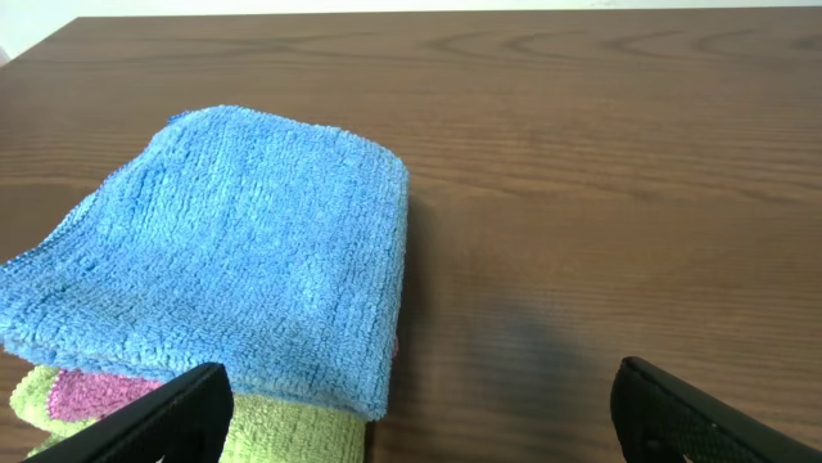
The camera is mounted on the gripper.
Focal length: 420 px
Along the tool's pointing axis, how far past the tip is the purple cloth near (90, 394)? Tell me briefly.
Looking down the gripper's axis, the fingertips are behind the purple cloth near (90, 394) by 1.8in.
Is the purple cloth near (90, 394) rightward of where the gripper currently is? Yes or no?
No.
